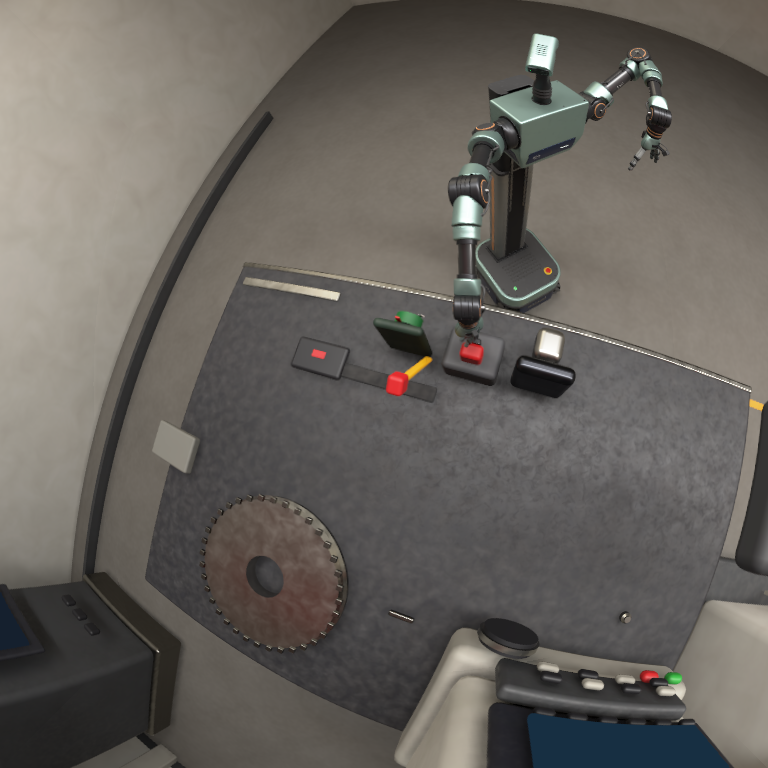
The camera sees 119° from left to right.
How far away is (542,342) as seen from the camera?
112.7 cm

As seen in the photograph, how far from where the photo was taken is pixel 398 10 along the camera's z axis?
365.0cm

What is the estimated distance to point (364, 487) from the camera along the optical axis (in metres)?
1.344

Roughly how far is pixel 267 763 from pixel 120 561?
2228mm

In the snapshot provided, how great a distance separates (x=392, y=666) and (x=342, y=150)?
371.2cm

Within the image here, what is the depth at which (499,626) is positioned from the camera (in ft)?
3.001

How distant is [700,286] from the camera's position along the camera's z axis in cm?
187.0

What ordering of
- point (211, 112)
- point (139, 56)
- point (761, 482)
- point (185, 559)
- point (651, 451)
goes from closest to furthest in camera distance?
1. point (761, 482)
2. point (651, 451)
3. point (185, 559)
4. point (139, 56)
5. point (211, 112)

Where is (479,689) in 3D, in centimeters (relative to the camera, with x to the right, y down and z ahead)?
(27.1, 86.6, 77.3)

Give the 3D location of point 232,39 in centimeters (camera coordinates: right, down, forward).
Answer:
(-175.8, -399.8, 269.8)

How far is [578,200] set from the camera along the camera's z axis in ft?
7.358

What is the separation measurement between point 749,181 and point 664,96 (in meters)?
1.304

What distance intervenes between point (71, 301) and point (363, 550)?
3231 mm

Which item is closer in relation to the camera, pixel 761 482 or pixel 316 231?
pixel 761 482

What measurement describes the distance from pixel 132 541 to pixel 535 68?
12.965ft

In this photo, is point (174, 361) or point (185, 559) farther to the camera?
point (174, 361)

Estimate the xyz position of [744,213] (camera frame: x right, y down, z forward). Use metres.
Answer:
(3.087, -1.460, 1.833)

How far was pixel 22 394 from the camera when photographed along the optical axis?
2.105 m

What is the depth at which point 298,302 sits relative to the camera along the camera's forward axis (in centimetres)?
161.1

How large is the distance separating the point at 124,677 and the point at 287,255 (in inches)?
140.05

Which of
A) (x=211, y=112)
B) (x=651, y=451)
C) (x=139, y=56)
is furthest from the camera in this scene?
(x=211, y=112)

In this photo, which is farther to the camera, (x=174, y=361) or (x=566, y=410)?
(x=174, y=361)

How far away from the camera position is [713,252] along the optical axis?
1.878 m
